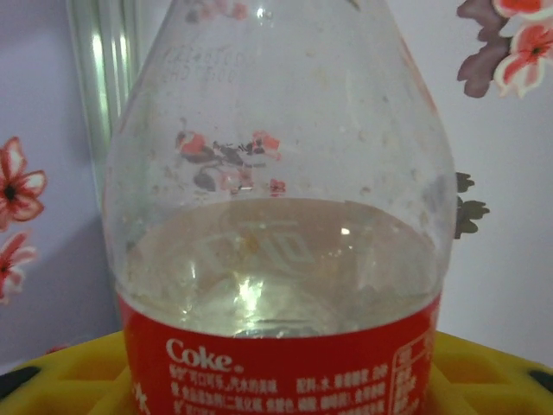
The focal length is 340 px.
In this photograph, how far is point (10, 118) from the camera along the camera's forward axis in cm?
23.3

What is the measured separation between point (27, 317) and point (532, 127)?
44.5 cm

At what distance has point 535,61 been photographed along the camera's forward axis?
0.783 ft

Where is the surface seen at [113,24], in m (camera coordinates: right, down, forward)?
(-0.131, -0.147, 0.270)

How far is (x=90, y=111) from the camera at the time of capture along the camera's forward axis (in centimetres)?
29.8

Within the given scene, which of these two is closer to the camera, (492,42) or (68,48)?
(492,42)

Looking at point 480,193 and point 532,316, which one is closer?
point 480,193

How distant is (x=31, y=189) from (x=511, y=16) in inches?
14.71

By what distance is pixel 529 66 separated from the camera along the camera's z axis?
9.48 inches

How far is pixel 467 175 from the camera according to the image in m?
0.287

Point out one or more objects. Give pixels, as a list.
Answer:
- clear plastic bottle [276,215]

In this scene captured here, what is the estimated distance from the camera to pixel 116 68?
11.24 inches

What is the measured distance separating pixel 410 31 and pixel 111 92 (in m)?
0.248

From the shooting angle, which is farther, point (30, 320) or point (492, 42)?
point (30, 320)

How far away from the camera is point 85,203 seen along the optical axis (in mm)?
329

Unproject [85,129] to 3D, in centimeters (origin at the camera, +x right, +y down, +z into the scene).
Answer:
(-17.2, -7.0, 30.3)

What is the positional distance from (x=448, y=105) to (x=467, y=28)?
5.4cm

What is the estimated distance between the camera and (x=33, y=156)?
25.8cm
